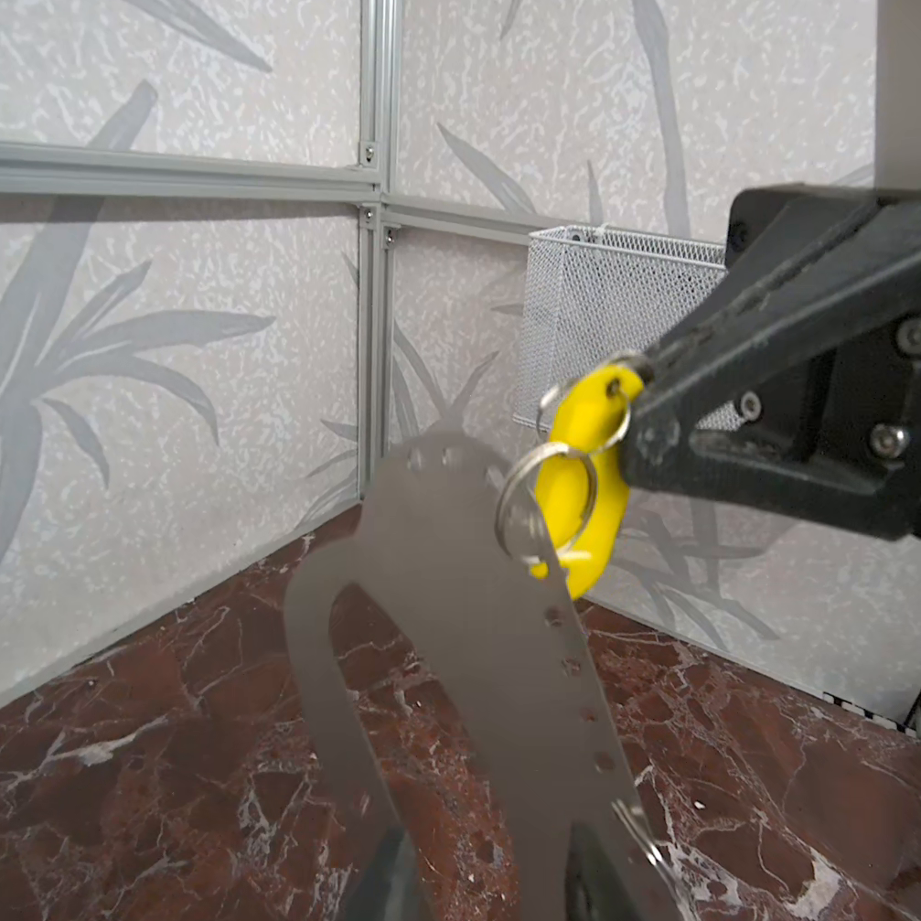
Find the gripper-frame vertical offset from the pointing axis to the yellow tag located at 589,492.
up: 1.4 in
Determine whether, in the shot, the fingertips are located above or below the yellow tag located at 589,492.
below
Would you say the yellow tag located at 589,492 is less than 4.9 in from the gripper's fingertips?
yes
